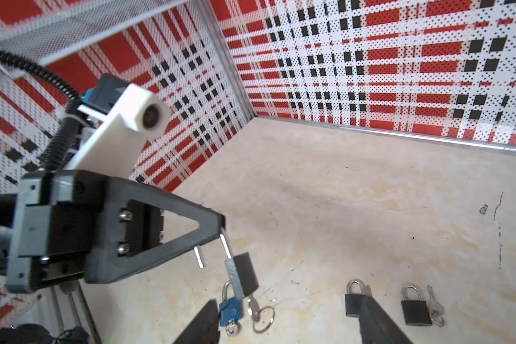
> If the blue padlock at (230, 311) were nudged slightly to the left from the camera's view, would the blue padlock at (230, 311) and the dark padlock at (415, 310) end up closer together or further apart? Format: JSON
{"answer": "further apart"}
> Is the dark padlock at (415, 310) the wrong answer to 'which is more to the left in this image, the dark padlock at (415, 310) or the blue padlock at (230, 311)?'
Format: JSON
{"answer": "yes"}
